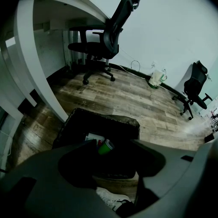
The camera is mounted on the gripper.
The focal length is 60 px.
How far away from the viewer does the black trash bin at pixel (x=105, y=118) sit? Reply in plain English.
The range from the camera to the black trash bin at pixel (x=105, y=118) is 24 cm.
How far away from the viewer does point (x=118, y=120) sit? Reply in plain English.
The range from the camera to point (x=118, y=120) is 23 cm.
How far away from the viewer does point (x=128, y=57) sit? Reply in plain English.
The range from the camera to point (x=128, y=57) is 100 cm.
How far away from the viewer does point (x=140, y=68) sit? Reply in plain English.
The range from the camera to point (x=140, y=68) is 110 cm.
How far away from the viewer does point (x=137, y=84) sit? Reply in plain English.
The range from the camera to point (x=137, y=84) is 100 cm.
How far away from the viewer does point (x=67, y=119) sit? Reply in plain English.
The range from the camera to point (x=67, y=119) is 21 cm.
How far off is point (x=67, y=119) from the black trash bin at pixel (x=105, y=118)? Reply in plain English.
The direct distance between the black trash bin at pixel (x=105, y=118) and point (x=67, y=119) works out to 13 cm.
